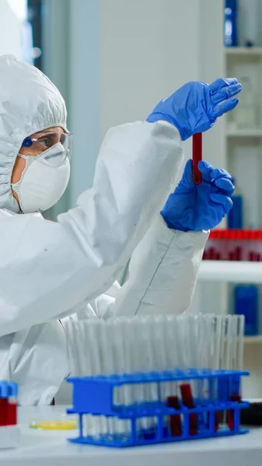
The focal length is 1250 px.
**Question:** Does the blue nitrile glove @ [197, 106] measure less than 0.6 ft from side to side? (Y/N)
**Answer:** Y

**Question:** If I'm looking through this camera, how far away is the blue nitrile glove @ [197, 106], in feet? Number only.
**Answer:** 6.6

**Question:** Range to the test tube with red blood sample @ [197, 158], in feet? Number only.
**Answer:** 7.2

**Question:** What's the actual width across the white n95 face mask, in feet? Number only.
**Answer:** 0.3

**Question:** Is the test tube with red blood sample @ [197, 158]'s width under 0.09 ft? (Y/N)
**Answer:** Y

